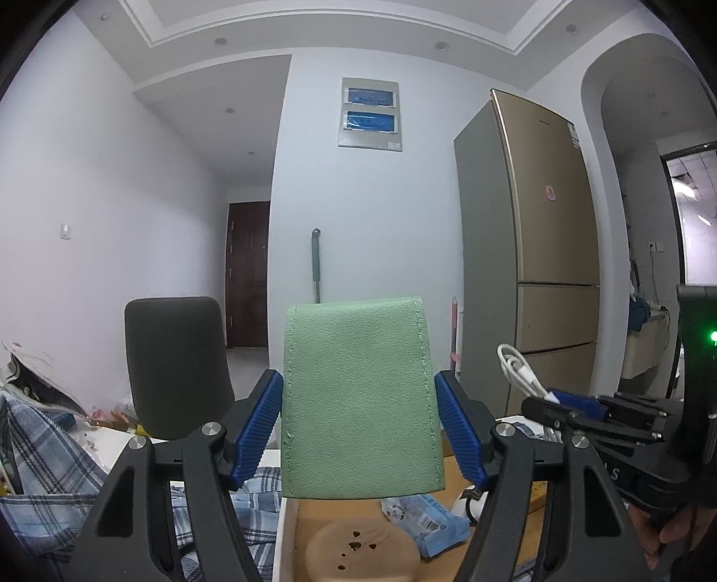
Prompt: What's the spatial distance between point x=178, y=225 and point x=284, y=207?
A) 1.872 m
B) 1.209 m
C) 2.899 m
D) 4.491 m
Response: A)

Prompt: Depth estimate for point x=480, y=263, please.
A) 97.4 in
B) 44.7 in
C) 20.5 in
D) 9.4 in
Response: B)

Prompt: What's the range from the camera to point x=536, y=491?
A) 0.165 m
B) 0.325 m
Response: A)

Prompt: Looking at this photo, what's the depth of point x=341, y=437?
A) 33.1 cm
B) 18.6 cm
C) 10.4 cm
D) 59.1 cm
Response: C)

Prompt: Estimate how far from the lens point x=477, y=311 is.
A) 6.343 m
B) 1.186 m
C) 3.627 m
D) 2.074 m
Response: B)

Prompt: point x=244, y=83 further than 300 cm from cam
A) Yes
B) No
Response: B)

